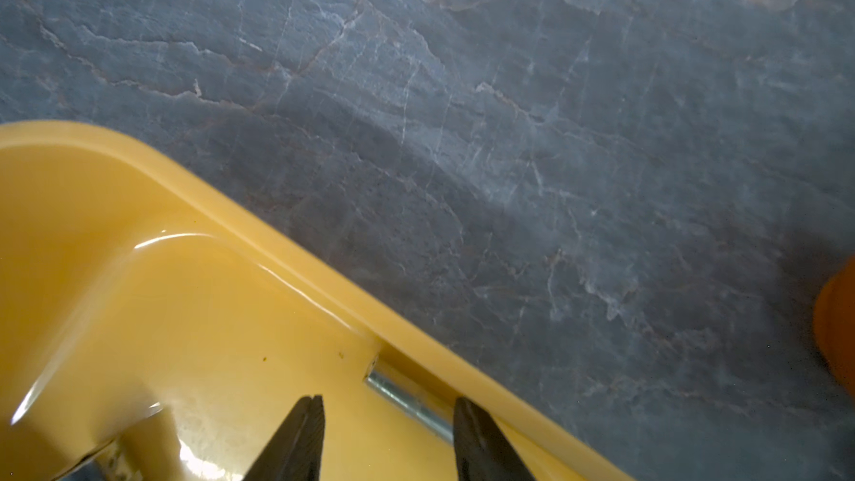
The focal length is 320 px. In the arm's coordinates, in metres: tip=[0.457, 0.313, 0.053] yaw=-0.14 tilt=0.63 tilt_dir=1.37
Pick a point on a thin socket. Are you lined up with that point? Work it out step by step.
Thin socket: pixel (405, 402)
Going straight down, the gripper lands at: (385, 380)
Gap right in the picture ≈ 0.008 m
Gap up in the picture ≈ -0.007 m
Picture right, in the arm's axes = (cos(yaw), sin(yaw)) = (cos(-0.14), sin(-0.14)) = (0.990, -0.140)
Picture up, in the arm's axes = (-sin(yaw), cos(yaw)) = (0.140, 0.990)
Move = gap right × picture right + gap up × picture up = 0.008 × (0.990, -0.140) + (-0.007) × (0.140, 0.990) = (0.007, -0.008) m
New position = tip + move = (0.457, 0.313) + (0.007, -0.008) = (0.464, 0.305) m
Distance to move = √(0.007² + (-0.008)²) = 0.011 m
Lined up (within 0.02 m)? 0.011 < 0.02, so yes
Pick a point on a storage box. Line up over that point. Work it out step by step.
Storage box: pixel (86, 290)
Going straight down, the gripper lands at: (385, 380)
Gap right in the picture ≈ -0.118 m
Gap up in the picture ≈ 0.032 m
Picture right, in the arm's axes = (cos(yaw), sin(yaw)) = (cos(-0.14), sin(-0.14)) = (0.990, -0.140)
Picture up, in the arm's axes = (-sin(yaw), cos(yaw)) = (0.140, 0.990)
Move = gap right × picture right + gap up × picture up = -0.118 × (0.990, -0.140) + 0.032 × (0.140, 0.990) = (-0.112, 0.048) m
New position = tip + move = (0.457, 0.313) + (-0.112, 0.048) = (0.345, 0.361) m
Distance to move = √((-0.112)² + 0.048²) = 0.122 m
Already lined up (within 0.02 m)? 0.122 ≥ 0.02, so no
